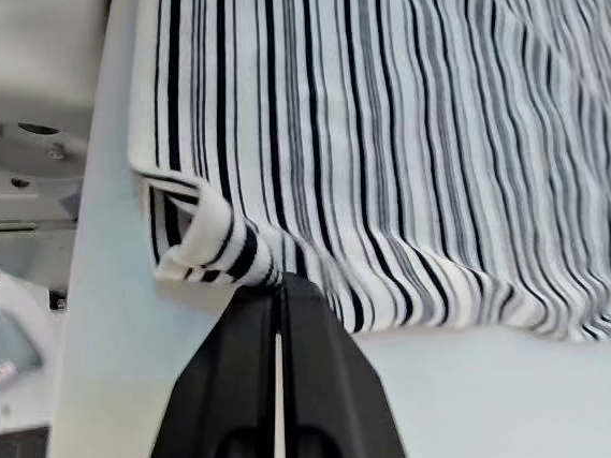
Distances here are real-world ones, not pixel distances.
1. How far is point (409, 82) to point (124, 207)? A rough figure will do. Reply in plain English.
In the real scene, point (409, 82) and point (124, 207) are separated by 15 cm, point to point.
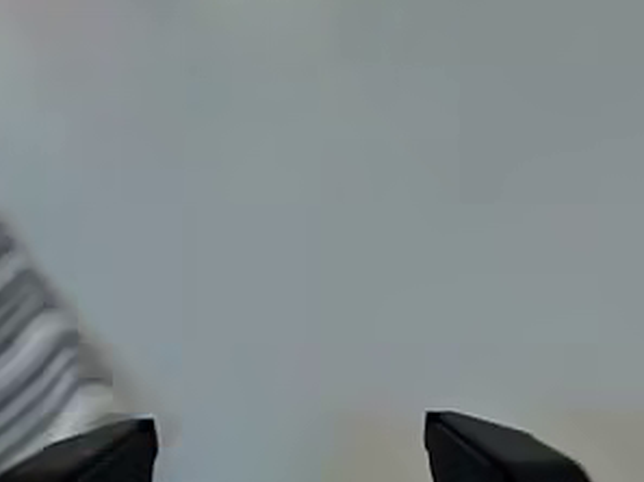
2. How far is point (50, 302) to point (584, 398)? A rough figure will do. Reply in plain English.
In the real scene, point (50, 302) and point (584, 398) are separated by 14 cm, point to point.
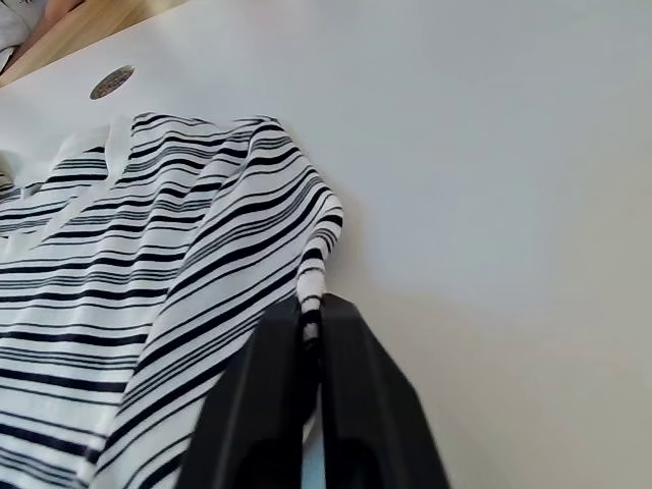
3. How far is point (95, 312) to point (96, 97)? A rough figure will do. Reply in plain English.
In the real scene, point (95, 312) and point (96, 97) are separated by 29 cm, point to point.
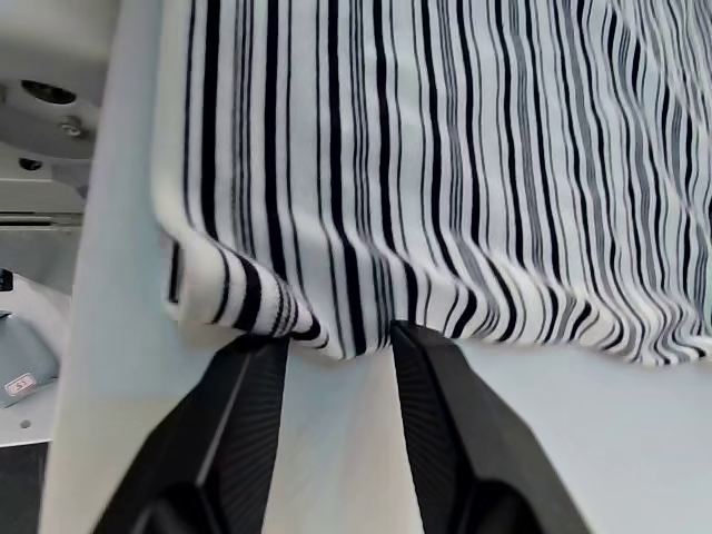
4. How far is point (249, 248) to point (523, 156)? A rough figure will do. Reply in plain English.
In the real scene, point (249, 248) and point (523, 156) are separated by 12 cm, point to point.
